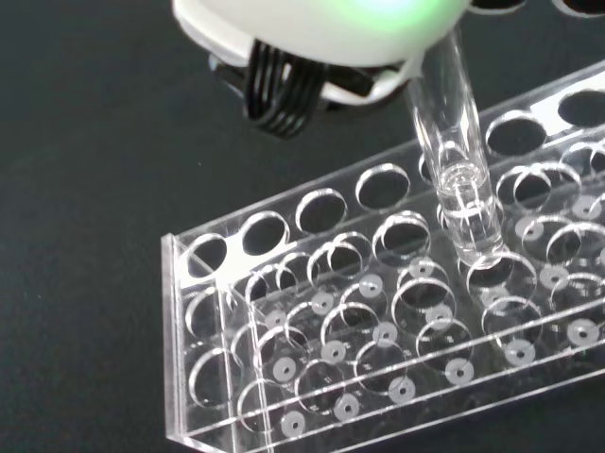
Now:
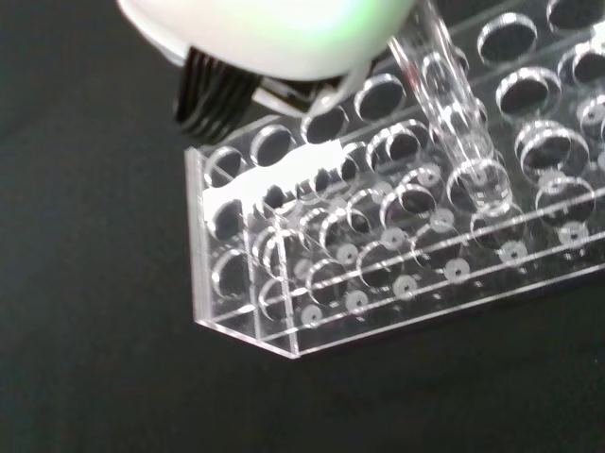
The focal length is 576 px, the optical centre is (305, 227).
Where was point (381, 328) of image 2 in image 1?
[370, 437]
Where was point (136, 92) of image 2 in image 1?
[104, 174]
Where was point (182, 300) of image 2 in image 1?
[143, 401]
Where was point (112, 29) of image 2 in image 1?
[83, 111]
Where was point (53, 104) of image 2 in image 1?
[12, 184]
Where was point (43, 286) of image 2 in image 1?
out of view
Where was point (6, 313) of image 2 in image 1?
out of view
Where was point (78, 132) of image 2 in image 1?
[38, 214]
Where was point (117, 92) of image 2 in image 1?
[84, 174]
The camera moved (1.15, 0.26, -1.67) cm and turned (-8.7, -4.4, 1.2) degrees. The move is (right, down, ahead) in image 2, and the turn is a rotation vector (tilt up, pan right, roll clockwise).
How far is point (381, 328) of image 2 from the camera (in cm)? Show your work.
Match in image 1: (370, 437)
Lens distortion: small
Without the rotation = (370, 437) rotated by (8.7, 4.4, -1.2) degrees = (415, 342)
Parallax in x = 415 - 381 = 34 px
Pixels from centre = 415 - 305 = 110 px
Depth = (focal length * move right - pixels from centre * move ahead) / parallax = (576 * 1.15 - 110 * (-1.67)) / 34 = (662.4 - (-183.7)) / 34 = 846.1 / 34 = 24.9 cm
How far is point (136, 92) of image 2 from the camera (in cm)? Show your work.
Match in image 1: (104, 174)
Lens distortion: small
Without the rotation = (104, 174) rotated by (8.7, 4.4, -1.2) degrees = (146, 90)
Parallax in x = 146 - 136 = 10 px
Pixels from centre = 146 - 305 = -159 px
Depth = (focal length * move right - pixels from centre * move ahead) / parallax = (576 * 1.15 - (-159) * (-1.67)) / 10 = (662.4 - 265.53) / 10 = 396.87 / 10 = 39.7 cm
